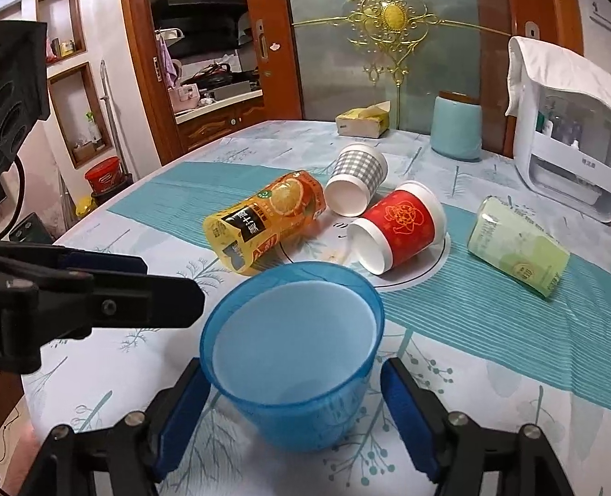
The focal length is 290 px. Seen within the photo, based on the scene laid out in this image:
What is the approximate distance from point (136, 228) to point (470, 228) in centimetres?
46.8

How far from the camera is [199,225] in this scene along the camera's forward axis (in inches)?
14.17

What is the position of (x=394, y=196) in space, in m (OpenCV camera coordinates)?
(0.081, -0.049, 0.248)

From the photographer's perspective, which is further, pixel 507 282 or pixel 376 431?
pixel 507 282

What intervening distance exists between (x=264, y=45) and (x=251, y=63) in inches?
68.27

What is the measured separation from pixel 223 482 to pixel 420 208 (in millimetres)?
258

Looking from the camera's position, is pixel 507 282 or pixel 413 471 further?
pixel 507 282

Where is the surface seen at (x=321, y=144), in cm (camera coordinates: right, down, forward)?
(3.5, -22.5, 58.5)

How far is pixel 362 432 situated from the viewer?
0.145 meters

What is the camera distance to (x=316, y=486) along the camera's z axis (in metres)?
0.119

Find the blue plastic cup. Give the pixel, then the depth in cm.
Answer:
(295,361), 9.4 cm

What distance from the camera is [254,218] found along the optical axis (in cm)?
25.5

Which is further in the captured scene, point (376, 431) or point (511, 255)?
point (511, 255)

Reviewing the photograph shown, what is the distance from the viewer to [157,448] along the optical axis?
5.5cm

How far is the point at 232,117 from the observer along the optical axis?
1.627 m

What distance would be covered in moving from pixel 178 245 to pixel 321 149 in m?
0.358

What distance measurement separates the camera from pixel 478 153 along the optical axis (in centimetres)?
48.4

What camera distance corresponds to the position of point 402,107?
0.677m
